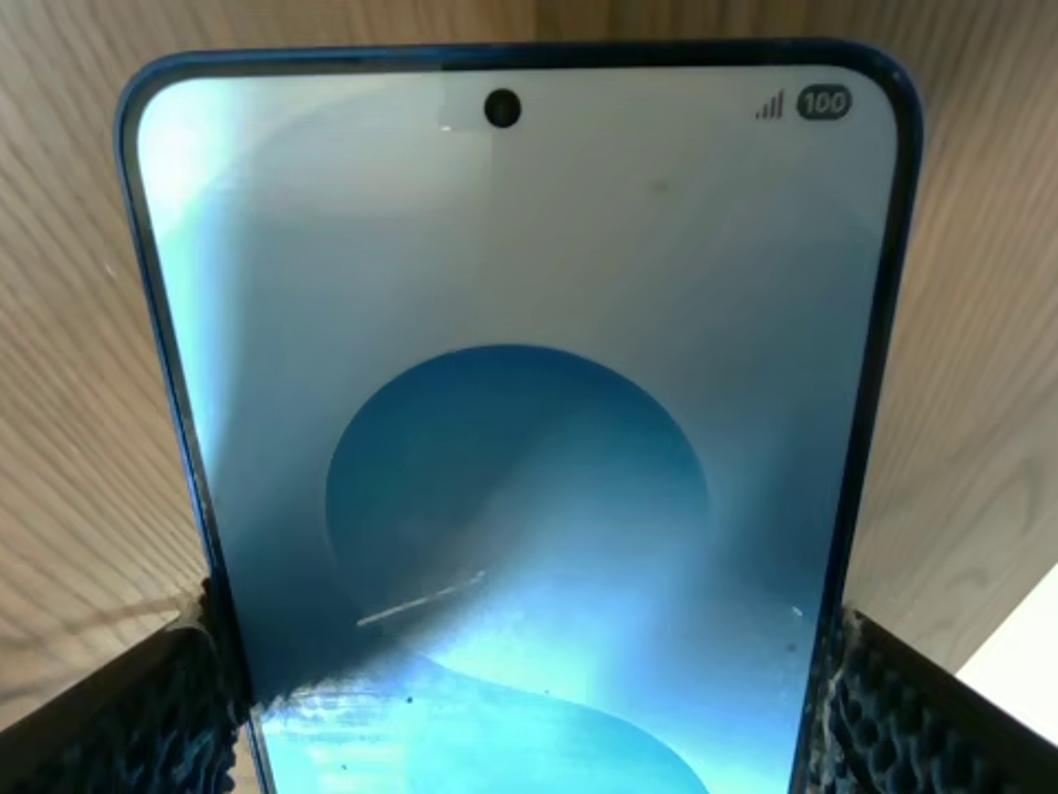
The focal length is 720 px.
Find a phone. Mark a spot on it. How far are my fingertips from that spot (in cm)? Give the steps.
Where the fingertips would meet: pixel (525, 651), depth: about 9.5 cm
Phone: pixel (519, 261), depth: about 7.3 cm
Forward = object depth - fingertip depth = 7.3 - 9.5 = -2.2 cm
Right of the fingertips: about 0.0 cm
Down from the fingertips: about -4.7 cm
Distance = sqrt(forward^2 + right^2 + down^2) = sqrt((-2.2)^2 + 0.0^2 + (-4.7)^2) = 5.2 cm
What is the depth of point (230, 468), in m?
0.082
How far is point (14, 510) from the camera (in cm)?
19.1
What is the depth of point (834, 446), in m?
0.080
